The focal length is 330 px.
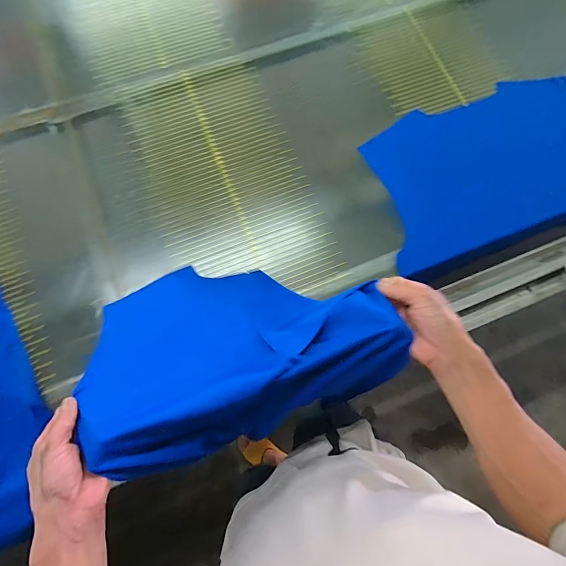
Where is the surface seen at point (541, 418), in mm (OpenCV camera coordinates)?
(1045, 548, 1316)

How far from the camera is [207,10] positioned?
67.5cm

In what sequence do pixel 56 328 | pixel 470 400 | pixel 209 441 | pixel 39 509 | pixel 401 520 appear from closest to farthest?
1. pixel 401 520
2. pixel 39 509
3. pixel 470 400
4. pixel 209 441
5. pixel 56 328

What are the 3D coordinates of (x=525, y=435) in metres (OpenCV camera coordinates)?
(0.240, 0.151, 0.323)

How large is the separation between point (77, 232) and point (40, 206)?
0.071 metres

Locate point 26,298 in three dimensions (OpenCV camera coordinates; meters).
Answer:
(-0.415, 0.025, 0.528)

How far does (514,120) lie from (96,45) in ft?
2.842

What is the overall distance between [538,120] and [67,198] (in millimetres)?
923

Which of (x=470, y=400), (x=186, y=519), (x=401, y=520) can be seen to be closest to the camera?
(x=401, y=520)

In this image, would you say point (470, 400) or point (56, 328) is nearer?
point (470, 400)

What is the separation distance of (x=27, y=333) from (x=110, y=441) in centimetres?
29.6

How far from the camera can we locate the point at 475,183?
708mm

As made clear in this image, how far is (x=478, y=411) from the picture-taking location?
345 millimetres

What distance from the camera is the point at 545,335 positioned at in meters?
1.320

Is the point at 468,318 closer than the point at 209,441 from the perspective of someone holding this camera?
No

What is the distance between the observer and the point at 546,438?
33.0 cm

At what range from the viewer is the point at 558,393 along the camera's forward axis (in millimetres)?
1316

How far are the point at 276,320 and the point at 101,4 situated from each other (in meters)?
0.765

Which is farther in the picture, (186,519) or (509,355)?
(509,355)

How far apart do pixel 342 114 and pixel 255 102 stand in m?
0.173

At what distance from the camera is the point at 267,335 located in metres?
0.487

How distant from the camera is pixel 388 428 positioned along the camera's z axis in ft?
3.986

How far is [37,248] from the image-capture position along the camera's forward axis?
532mm
